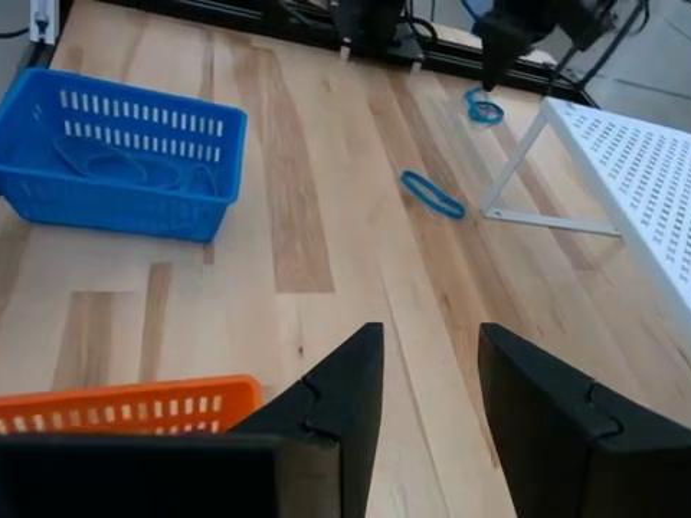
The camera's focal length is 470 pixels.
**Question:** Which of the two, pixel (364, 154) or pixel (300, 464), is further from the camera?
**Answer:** That's pixel (364, 154).

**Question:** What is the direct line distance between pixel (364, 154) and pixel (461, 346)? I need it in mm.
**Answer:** About 237 mm.

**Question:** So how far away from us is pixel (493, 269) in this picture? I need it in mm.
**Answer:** 439 mm, roughly.

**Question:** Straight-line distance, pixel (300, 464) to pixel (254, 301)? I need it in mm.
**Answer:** I'd say 310 mm.

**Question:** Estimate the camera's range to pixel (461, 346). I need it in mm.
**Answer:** That's 370 mm.

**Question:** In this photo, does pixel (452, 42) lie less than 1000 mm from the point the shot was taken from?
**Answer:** yep

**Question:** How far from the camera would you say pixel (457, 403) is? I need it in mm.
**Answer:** Roughly 335 mm from the viewpoint.

